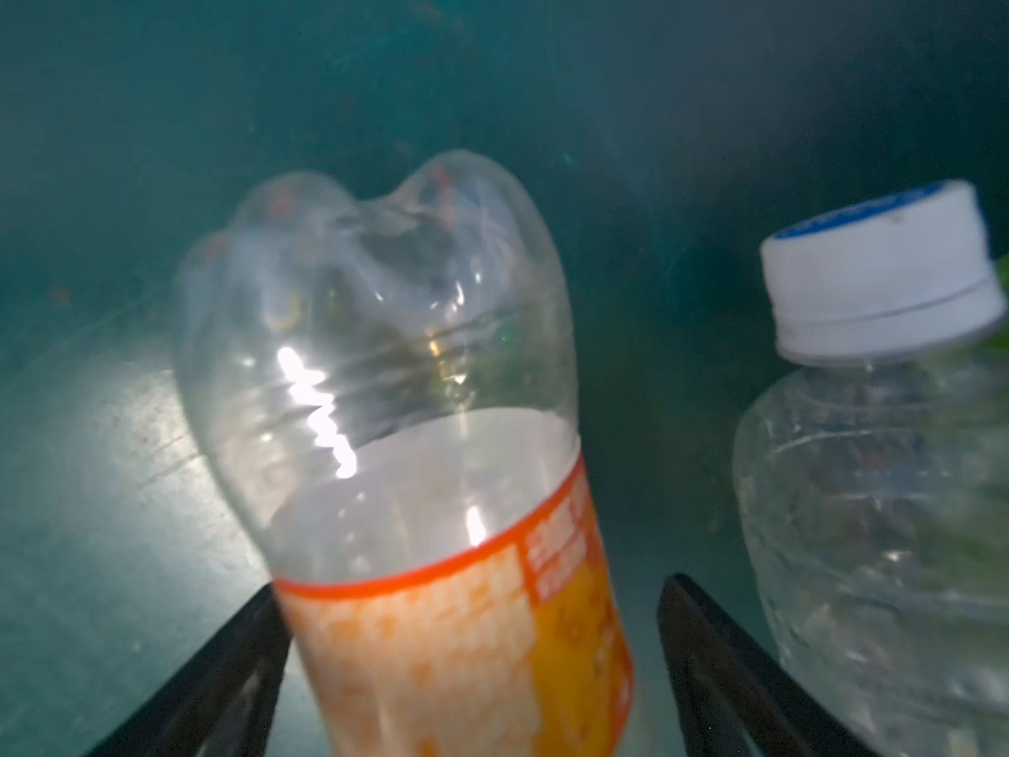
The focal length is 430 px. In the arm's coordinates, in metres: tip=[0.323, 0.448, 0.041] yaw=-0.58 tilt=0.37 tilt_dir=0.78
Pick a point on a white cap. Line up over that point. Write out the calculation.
White cap: at (881, 282)
Going straight down, the gripper lands at: (457, 602)
Gap right in the image: about 0.074 m
Gap up in the image: about 0.064 m
Image right, in the arm's axes = (cos(yaw), sin(yaw)) = (cos(-0.58), sin(-0.58)) = (0.836, -0.548)
Image up, in the arm's axes = (-sin(yaw), cos(yaw)) = (0.548, 0.836)
Move = gap right * image right + gap up * image up = 0.074 * (0.836, -0.548) + 0.064 * (0.548, 0.836) = (0.097, 0.013) m
Target = tip + move = (0.323, 0.448) + (0.097, 0.013) = (0.420, 0.461) m
Length of the move = sqrt(0.097^2 + 0.013^2) = 0.098 m
Lined up before the move (within 0.02 m)? 0.098 >= 0.02, so no
